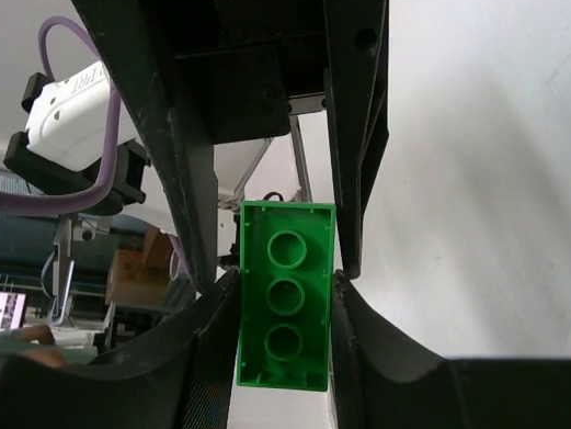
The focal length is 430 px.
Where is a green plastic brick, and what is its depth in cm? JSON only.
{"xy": [287, 238], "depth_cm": 14.5}
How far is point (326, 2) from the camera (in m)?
0.131
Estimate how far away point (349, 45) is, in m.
0.136
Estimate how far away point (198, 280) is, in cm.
16.1
